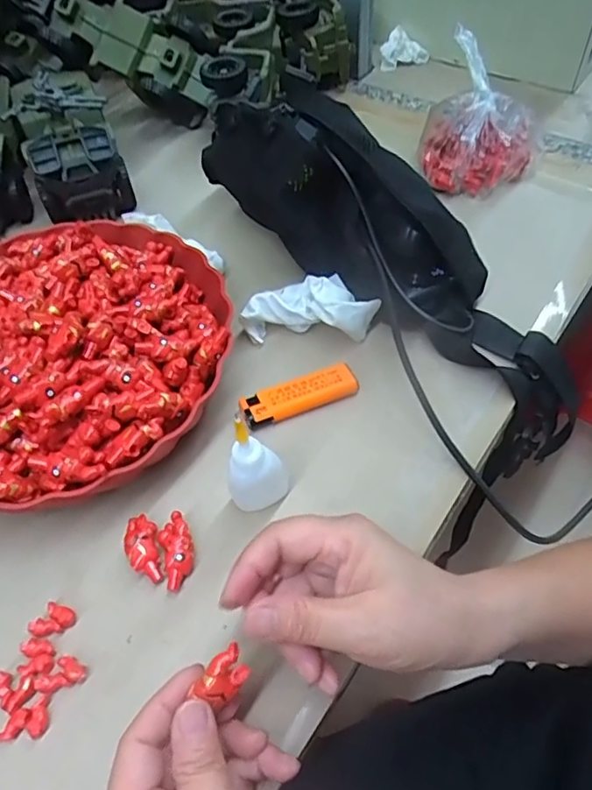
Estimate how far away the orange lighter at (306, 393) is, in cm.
38.1
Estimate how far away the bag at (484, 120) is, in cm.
52.2
